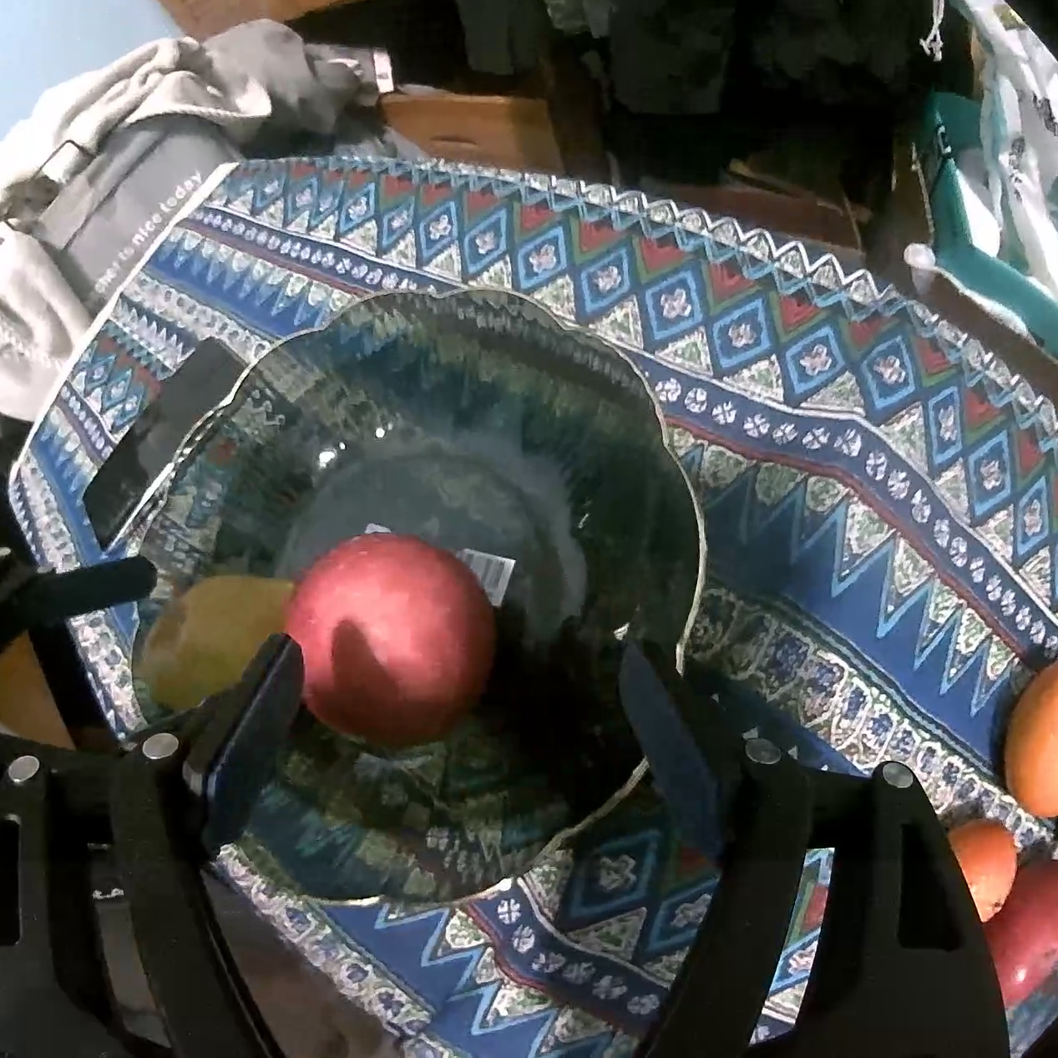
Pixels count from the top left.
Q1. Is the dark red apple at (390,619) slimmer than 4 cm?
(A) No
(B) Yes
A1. (A) No

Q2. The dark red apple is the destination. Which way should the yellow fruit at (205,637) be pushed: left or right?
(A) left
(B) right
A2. (B) right

